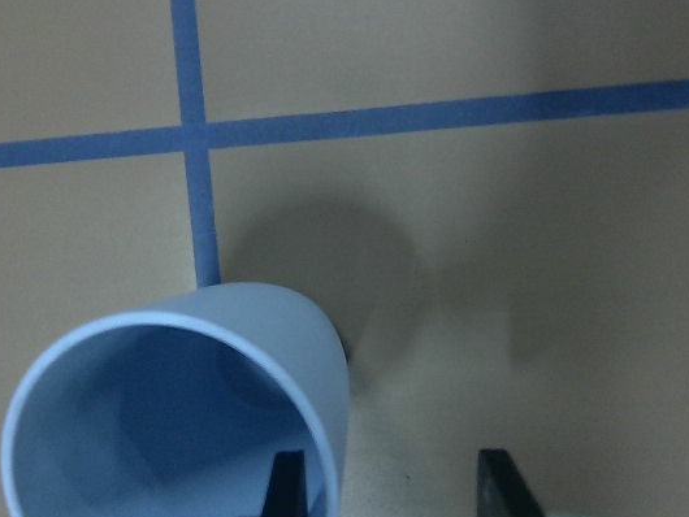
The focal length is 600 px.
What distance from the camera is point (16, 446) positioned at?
14.2 centimetres

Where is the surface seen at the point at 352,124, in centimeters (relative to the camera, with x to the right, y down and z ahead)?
(0.3, -5.0, 22.5)

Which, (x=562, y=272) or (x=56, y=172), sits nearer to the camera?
(x=562, y=272)

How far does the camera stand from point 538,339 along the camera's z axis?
0.735ft

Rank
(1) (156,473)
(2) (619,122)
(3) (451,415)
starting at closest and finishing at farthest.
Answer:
(1) (156,473) → (2) (619,122) → (3) (451,415)

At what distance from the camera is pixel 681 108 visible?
8.19 inches

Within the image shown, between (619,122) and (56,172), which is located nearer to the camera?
(619,122)

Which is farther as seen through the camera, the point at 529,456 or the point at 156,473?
the point at 529,456

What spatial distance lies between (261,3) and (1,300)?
0.162m

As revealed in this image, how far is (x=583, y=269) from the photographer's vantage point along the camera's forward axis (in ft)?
0.718

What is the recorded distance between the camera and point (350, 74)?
0.732 feet

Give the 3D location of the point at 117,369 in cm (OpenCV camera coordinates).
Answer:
(-6.9, 3.4, 18.2)

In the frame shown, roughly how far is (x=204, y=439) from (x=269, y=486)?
0.082m

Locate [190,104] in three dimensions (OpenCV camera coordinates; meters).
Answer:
(-0.059, -0.059, 0.233)

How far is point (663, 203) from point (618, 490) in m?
0.108

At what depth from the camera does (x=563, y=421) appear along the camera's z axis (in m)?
0.226

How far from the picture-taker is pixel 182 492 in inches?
7.41

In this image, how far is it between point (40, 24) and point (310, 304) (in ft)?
0.502

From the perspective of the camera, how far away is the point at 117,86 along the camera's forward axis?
236mm

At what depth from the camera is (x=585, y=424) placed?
0.225m

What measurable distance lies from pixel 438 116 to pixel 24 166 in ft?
0.546

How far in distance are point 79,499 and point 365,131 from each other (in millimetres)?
151

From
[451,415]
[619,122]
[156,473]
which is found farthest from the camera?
[451,415]
